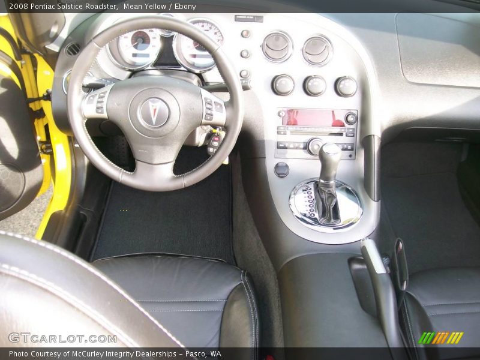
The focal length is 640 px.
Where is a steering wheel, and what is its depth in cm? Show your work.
Location: (155, 111)
Opposite edges: (68, 88), (237, 134)
Size in the image = √((237 - 68)² + (134 - 88)²) = 175 px
True size ≈ 38.0 cm
Distance from the camera = focal length × true size / size in the image = 640 × 38.0 / 175 = 139.0 cm
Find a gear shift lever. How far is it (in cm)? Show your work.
Location: (327, 185)
Opposite edges: (327, 225), (329, 143)
Size in the image = √((329 - 327)² + (225 - 143)²) = 82 px
True size ≈ 19.3 cm
Distance from the camera = focal length × true size / size in the image = 640 × 19.3 / 82 = 150.6 cm
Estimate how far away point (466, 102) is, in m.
1.689
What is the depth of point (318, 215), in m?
1.528
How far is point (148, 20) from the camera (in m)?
1.304
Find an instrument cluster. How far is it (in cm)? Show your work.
Location: (158, 43)
Opposite edges: (108, 51), (222, 43)
Size in the image = √((222 - 108)² + (51 - 43)²) = 114 px
True size ≈ 27.8 cm
Distance from the camera = focal length × true size / size in the image = 640 × 27.8 / 114 = 156.1 cm
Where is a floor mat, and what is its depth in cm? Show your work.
Location: (171, 216)
Opposite edges: (99, 232), (231, 204)
Size in the image = √((231 - 99)² + (232 - 204)²) = 135 px
True size ≈ 42.5 cm
Distance from the camera = focal length × true size / size in the image = 640 × 42.5 / 135 = 201.5 cm
